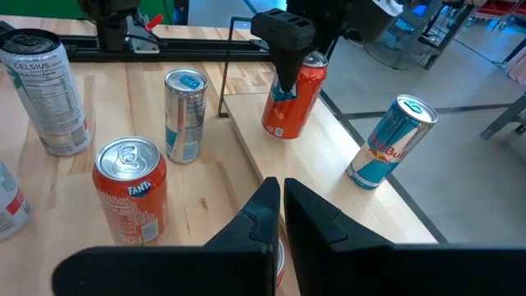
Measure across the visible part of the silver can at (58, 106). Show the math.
Real size ≈ 15.8 cm
Opposite edges: (20, 30), (80, 150)
Apparent size = √((80 - 20)² + (150 - 30)²) = 134 px
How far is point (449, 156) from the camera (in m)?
2.137
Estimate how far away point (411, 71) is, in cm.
320.9
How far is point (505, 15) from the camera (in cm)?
362.9
